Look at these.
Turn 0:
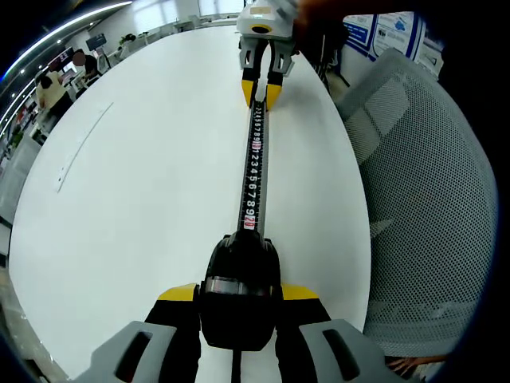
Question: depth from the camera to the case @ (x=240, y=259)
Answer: Along the camera's viewing axis, the case @ (x=240, y=259) is 0.092 m out.

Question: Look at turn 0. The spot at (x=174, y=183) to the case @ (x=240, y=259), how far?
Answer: The segment joining the spot at (x=174, y=183) and the case @ (x=240, y=259) has a length of 0.154 m.

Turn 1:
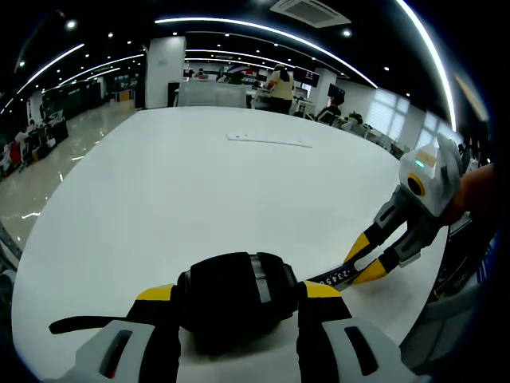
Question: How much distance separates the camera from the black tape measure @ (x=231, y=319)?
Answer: The range from the camera to the black tape measure @ (x=231, y=319) is 0.072 m.

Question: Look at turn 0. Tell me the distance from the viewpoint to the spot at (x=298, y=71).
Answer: Seen from the camera, the spot at (x=298, y=71) lies at a depth of 0.334 m.

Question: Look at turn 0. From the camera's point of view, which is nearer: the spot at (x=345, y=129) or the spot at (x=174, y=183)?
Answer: When the spot at (x=345, y=129) and the spot at (x=174, y=183) are compared by distance to the camera, the closer is the spot at (x=174, y=183).

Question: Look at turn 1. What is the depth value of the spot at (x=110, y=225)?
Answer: The camera's distance to the spot at (x=110, y=225) comes out to 0.180 m.

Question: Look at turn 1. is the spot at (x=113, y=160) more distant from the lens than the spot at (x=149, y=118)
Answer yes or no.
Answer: no

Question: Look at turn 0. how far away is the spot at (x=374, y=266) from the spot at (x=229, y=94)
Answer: The estimated distance from the spot at (x=374, y=266) to the spot at (x=229, y=94) is 0.380 m.

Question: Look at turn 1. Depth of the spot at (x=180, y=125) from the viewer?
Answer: The image puts the spot at (x=180, y=125) at a depth of 0.524 m.

